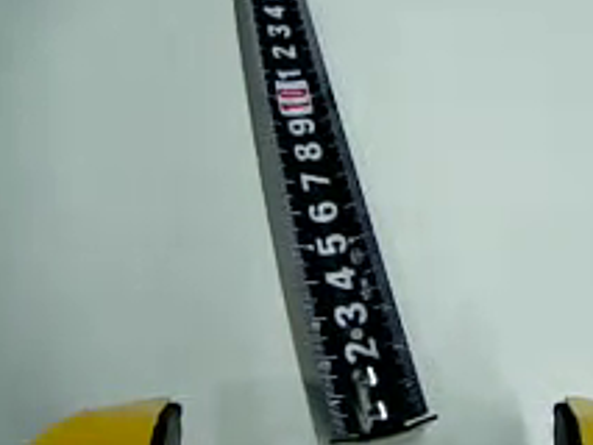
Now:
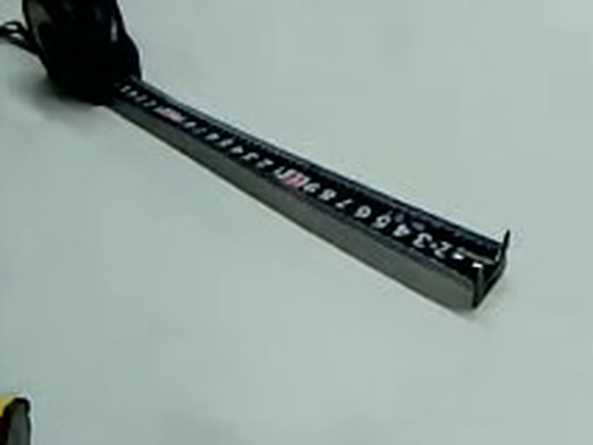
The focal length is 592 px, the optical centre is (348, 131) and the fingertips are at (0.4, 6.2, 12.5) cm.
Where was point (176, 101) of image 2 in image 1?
out of view
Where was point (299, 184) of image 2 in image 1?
[292, 112]
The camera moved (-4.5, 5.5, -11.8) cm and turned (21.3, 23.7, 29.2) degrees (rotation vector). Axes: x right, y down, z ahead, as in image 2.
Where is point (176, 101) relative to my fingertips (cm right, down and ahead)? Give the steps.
Same point in image 1: out of view, so can't triangulate
Depth ≈ 33.1 cm
Right of the camera ≈ -9.9 cm
Down from the camera ≈ -1.7 cm
From the fingertips = (right, down, depth) - fingertips = (-9.9, -1.7, 33.1) - (0.4, 6.2, 12.5) = (-10.3, -7.9, 20.6) cm
Between the fingers? no
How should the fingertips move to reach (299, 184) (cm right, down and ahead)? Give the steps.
Same point in image 1: (292, 112)
Lens distortion: small
Corrected for the turn = (292, 112) rotated by (-21.3, -23.7, -29.2) degrees = (74, 457)
Disparity in y = 457 - 184 = 273 px
Pixels from centre = 457 - 131 = 326 px
Depth = (focal length · move down - pixels from centre · move ahead) / disparity = (592 · 5.5 - 326 · (-11.8)) / 273 = (3256 - (-3846.8)) / 273 = 7102.8 / 273 = 26.0 cm
Right of the camera = (x - centre x) · depth / focal length = (299 - 348) · 26.0 / 592 = -2.2 cm
Down from the camera = (y - centre y) · depth / focal length = (184 - 131) · 26.0 / 592 = 2.3 cm
From the fingertips = (right, down, depth) - fingertips = (-2.2, 2.3, 26.0) - (0.4, 6.2, 12.5) = (-2.6, -3.9, 13.5) cm
Between the fingers? no
